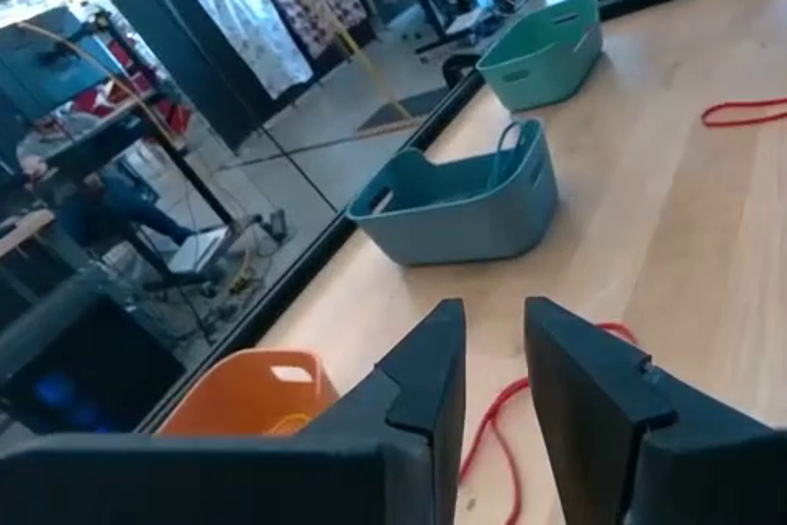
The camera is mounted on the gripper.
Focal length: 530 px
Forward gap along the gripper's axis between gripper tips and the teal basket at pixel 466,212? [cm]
23.5 cm
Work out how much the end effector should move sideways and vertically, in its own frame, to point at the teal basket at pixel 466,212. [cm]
Right: 0.6 cm, then down: 4.9 cm
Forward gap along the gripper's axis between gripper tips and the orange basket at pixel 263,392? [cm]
17.8 cm
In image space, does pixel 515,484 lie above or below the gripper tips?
Below
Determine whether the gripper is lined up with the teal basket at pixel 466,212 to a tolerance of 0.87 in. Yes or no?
No
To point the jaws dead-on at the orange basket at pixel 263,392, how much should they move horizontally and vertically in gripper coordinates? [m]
Left: 0.120 m, then down: 0.147 m
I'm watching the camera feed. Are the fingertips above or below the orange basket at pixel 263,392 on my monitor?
Above
